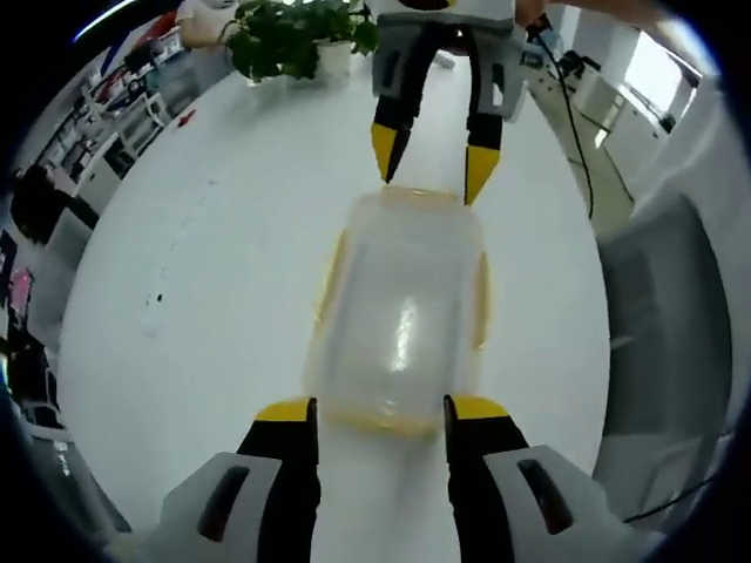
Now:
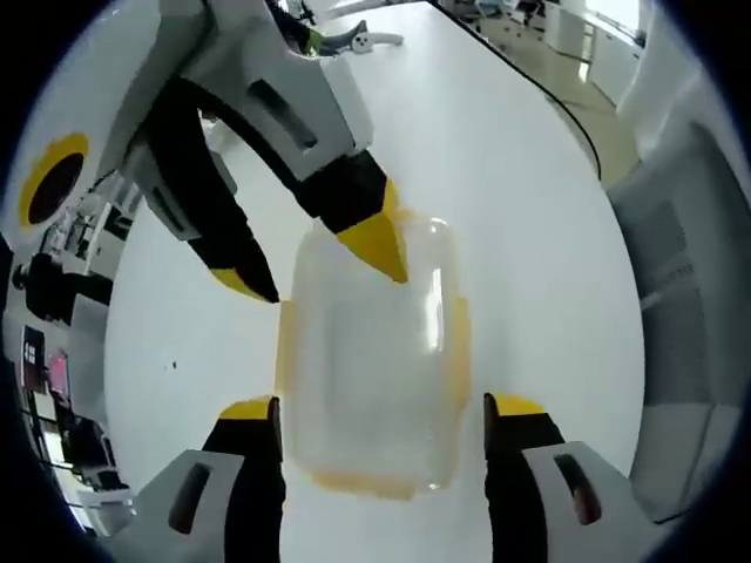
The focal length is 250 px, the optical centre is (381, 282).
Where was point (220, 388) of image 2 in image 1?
[210, 329]
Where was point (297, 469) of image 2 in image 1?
hidden
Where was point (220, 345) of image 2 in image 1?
[222, 285]
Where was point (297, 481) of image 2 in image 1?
hidden
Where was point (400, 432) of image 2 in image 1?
[402, 394]
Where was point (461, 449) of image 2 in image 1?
hidden
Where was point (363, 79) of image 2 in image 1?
hidden
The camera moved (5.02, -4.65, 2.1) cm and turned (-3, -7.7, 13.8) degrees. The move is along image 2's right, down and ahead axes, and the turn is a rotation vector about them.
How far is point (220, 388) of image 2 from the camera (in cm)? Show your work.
In image 1: (210, 329)
Lens distortion: too large to triangulate
Depth by eye ≈ 23.1 cm
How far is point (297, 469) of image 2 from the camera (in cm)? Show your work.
In image 1: hidden, so can't triangulate
Depth by eye ≈ 18.4 cm
